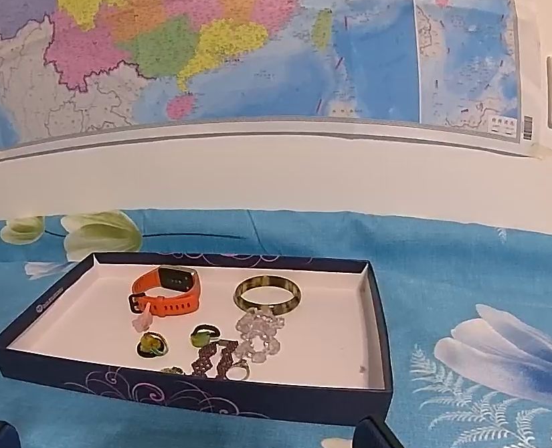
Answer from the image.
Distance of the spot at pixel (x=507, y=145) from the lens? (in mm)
443 mm.
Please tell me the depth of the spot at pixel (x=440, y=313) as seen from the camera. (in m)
0.360 m.
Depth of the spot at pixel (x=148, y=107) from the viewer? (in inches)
18.8 in.
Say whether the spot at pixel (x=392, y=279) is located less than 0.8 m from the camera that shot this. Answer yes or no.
Yes.
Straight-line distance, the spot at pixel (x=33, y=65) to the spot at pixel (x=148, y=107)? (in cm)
18.5 cm.
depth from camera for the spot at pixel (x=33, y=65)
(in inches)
18.3 in.
